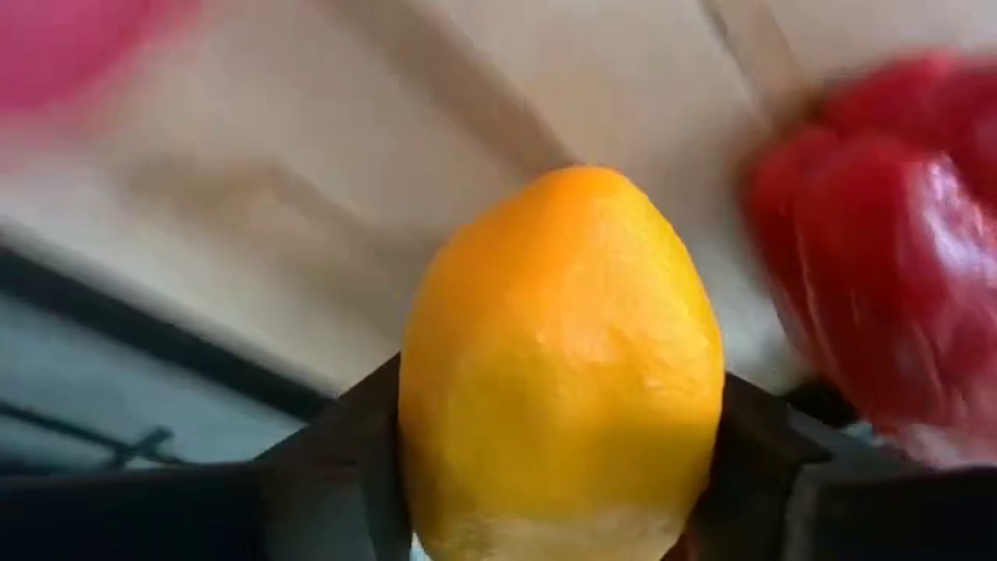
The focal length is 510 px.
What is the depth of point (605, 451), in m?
0.07
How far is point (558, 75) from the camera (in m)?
0.10
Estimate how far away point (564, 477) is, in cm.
7.1
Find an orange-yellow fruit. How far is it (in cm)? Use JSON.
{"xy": [563, 359], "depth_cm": 6.9}
